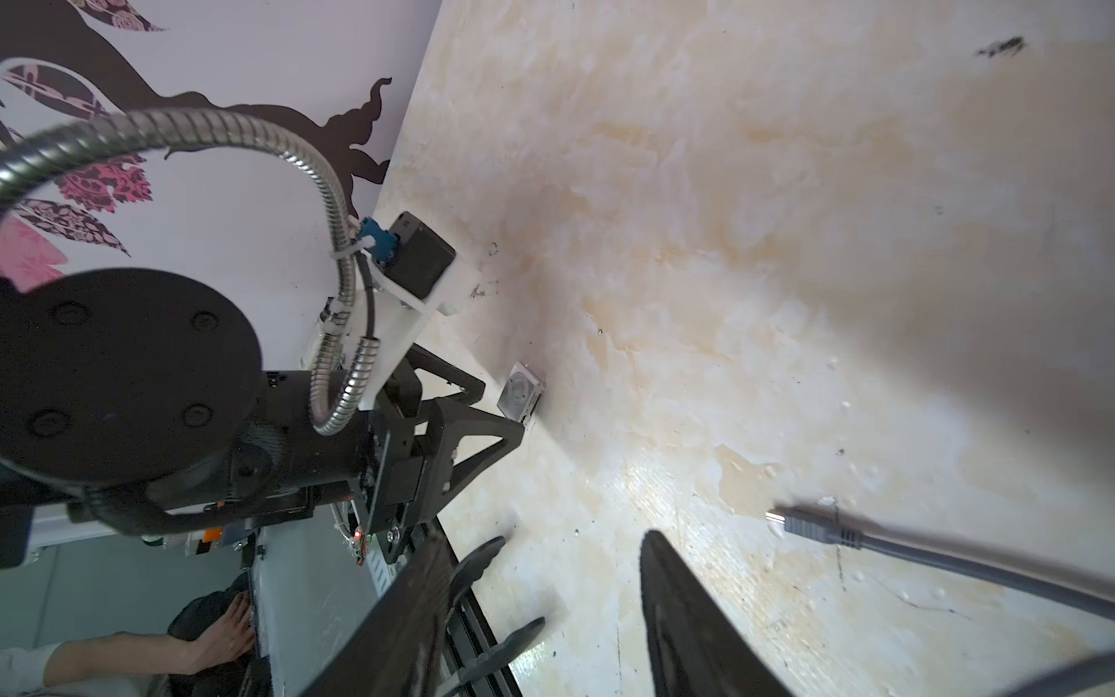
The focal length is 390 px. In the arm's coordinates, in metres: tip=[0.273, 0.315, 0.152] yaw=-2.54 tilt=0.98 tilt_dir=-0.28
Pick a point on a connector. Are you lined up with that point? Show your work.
Connector: at (803, 524)
Where the gripper would land if it went straight down: (737, 497)
Gap right in the image ≈ 0.028 m
Gap up in the image ≈ -0.007 m
Image right, in the arm's axes = (cos(yaw), sin(yaw)) = (cos(-2.54), sin(-2.54)) = (-0.824, -0.566)
Image up, in the arm's axes = (-sin(yaw), cos(yaw)) = (0.566, -0.824)
Move = gap right · image right + gap up · image up = 0.028 · (-0.824, -0.566) + (-0.007) · (0.566, -0.824) = (-0.027, -0.010) m
Goal = tip + move = (0.273, 0.315) + (-0.027, -0.010) = (0.246, 0.305) m
Length of the move = √((-0.027)² + (-0.010)²) = 0.029 m
Lined up (within 0.02 m)? 0.029 ≥ 0.02, so no
